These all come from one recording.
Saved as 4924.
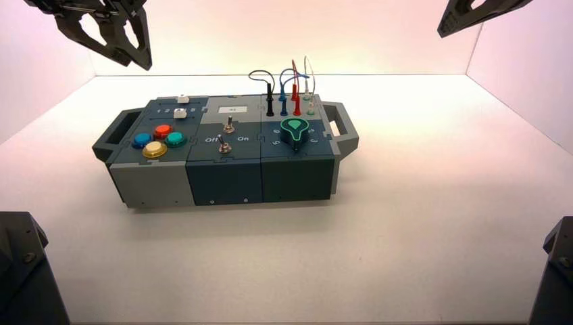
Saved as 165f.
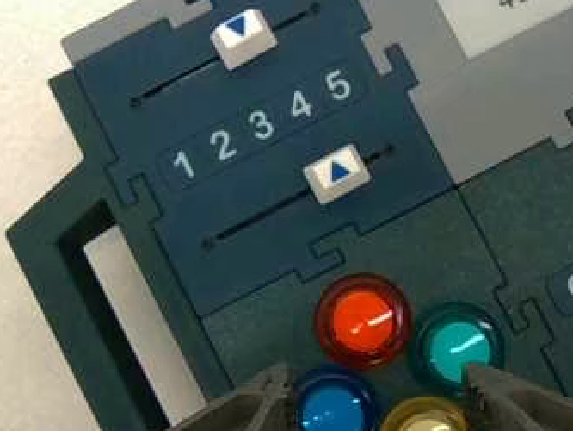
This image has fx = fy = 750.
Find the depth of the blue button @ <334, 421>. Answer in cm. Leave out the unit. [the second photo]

24.3

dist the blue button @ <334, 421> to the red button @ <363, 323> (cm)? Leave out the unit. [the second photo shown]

3.4

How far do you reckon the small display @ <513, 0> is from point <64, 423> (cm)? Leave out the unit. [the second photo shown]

24.1

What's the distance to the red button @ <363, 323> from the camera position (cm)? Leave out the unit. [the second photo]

24.5

